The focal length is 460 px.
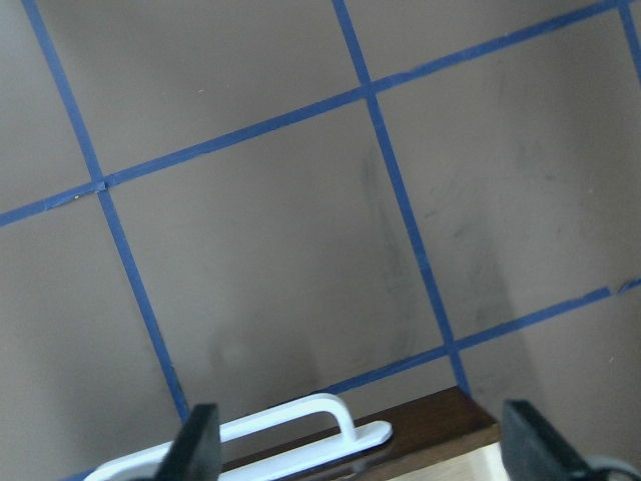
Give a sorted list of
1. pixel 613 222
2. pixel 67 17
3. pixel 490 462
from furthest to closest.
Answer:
pixel 613 222 > pixel 67 17 > pixel 490 462

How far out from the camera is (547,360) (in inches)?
16.70

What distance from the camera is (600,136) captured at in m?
0.412

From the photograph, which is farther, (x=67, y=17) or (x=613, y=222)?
(x=613, y=222)

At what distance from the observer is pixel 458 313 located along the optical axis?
418 millimetres

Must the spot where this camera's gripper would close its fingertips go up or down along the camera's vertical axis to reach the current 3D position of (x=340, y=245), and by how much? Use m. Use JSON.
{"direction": "up", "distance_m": 0.053}

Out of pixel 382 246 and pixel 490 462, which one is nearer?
pixel 490 462

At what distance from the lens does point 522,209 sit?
0.414 meters

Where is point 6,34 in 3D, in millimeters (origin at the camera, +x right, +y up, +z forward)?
(-268, 170, 384)

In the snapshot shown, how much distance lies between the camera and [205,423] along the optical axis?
0.430 feet

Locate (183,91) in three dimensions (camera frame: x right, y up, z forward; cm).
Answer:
(-12.1, 12.4, 39.4)

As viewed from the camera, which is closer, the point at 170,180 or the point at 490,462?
the point at 490,462

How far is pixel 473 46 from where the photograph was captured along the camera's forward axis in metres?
0.402

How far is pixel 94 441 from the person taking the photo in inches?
16.17

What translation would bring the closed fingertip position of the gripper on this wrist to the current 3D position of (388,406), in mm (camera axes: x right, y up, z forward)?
(45, -93, 261)

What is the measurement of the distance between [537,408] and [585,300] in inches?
4.30

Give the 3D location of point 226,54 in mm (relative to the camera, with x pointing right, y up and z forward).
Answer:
(-85, 155, 393)

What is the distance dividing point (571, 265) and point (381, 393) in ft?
0.683

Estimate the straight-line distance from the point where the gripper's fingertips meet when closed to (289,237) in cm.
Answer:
25.7

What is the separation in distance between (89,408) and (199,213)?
199mm

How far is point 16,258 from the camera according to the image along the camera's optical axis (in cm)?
39.7

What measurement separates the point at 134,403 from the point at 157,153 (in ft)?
0.724

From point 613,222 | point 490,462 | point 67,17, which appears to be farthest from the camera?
point 613,222

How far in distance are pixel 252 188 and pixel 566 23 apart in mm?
310

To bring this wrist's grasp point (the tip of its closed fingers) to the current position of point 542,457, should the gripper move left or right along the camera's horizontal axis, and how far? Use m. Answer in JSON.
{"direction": "right", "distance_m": 0.044}

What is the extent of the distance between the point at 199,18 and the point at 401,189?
22.5cm

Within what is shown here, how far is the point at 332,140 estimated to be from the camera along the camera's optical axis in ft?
1.319
